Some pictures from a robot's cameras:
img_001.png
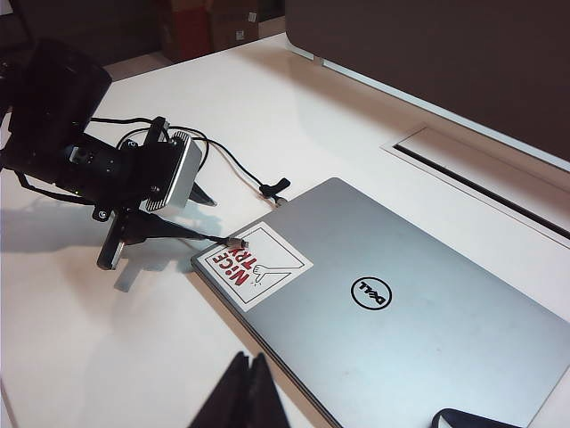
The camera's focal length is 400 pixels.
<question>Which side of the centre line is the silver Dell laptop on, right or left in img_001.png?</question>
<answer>right</answer>
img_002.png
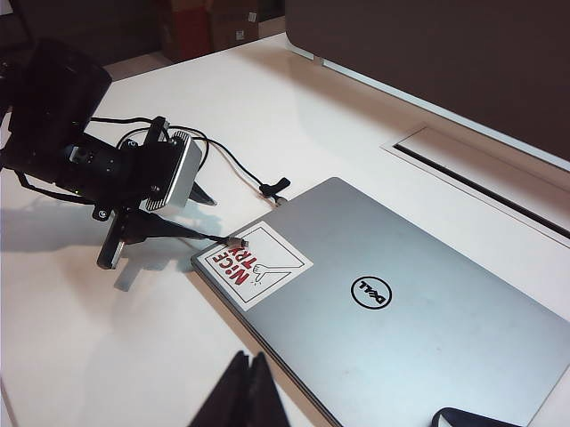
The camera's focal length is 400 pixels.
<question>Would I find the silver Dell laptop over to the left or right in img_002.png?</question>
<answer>right</answer>
